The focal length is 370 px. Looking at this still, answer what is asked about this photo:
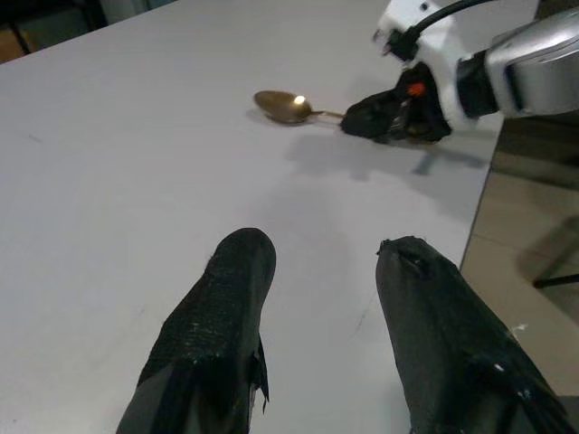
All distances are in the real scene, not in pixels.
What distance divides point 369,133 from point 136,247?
229 millimetres

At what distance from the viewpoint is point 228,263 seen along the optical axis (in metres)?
0.07

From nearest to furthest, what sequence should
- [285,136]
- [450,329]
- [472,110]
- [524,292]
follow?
1. [450,329]
2. [472,110]
3. [285,136]
4. [524,292]

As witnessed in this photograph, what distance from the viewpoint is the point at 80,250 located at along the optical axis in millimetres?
278

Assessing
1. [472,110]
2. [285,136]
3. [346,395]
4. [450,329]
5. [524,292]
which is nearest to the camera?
[450,329]

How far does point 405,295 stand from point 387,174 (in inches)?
10.00

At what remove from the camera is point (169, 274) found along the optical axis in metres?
0.26

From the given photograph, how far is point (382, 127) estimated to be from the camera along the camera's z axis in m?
0.34

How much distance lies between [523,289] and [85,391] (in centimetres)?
105.4

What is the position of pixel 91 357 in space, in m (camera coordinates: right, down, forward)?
(-0.118, 0.083, 0.218)

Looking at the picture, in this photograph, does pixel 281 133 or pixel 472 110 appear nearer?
pixel 472 110

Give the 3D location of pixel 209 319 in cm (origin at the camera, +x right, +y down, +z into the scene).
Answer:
(-1.4, 1.7, 6.2)

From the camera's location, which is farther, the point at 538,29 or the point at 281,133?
the point at 281,133

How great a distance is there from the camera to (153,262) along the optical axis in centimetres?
26.5

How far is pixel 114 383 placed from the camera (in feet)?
0.67

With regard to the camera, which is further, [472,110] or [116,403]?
[472,110]

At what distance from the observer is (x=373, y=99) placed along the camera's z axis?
33.1cm

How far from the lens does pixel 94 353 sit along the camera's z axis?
219 mm

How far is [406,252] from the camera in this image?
8.1cm

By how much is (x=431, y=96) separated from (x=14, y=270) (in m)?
0.34

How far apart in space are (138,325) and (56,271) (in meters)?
0.09

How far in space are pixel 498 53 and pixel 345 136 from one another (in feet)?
0.49

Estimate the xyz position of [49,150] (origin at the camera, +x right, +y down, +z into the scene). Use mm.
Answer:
(-251, -70, 381)
